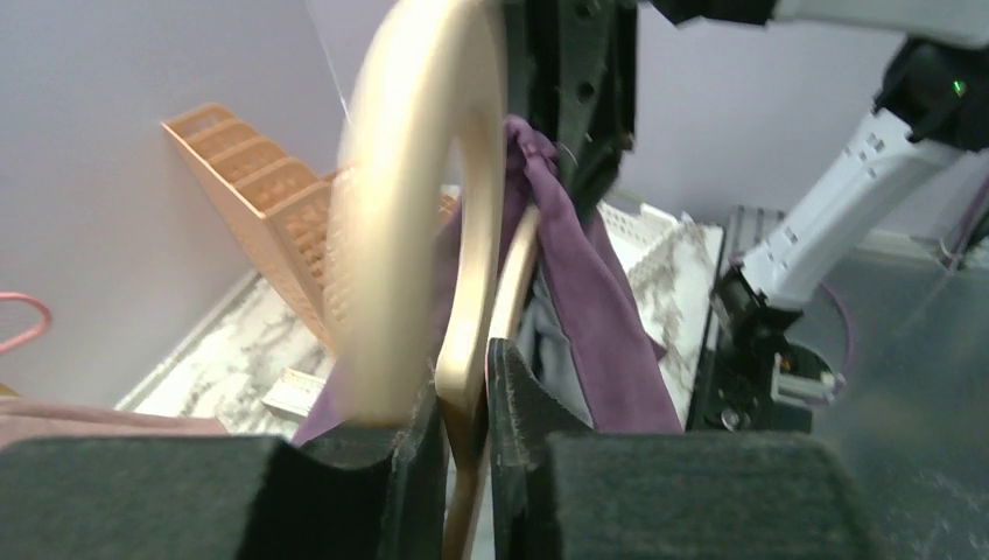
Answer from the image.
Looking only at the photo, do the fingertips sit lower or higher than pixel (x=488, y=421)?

Higher

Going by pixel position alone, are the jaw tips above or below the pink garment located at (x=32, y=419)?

Above

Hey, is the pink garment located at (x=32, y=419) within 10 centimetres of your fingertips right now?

No

